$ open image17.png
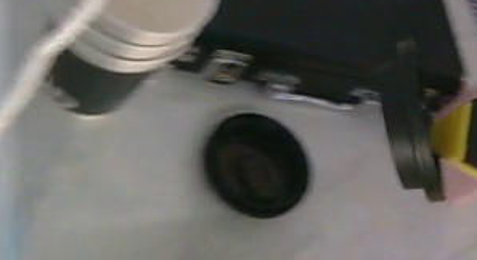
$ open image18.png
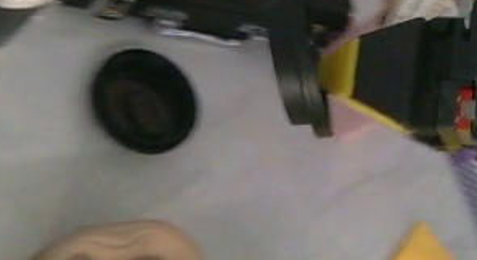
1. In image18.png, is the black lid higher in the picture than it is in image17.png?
yes
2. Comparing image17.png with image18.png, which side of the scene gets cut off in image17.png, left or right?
right
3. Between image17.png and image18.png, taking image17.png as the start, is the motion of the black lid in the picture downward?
no
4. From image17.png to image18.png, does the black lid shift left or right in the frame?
left
